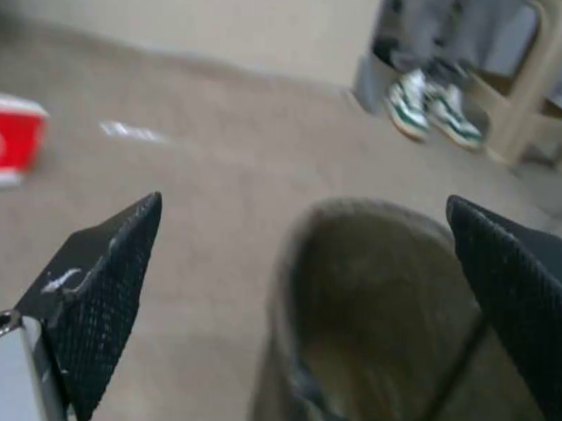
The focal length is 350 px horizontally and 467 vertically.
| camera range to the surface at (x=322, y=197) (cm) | 81.5 |
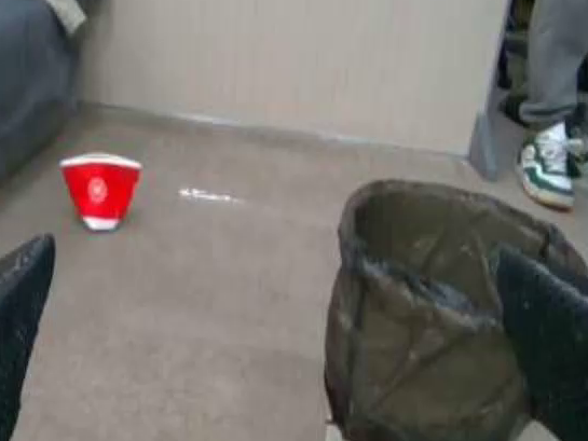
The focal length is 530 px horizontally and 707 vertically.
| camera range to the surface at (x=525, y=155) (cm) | 156.2 |
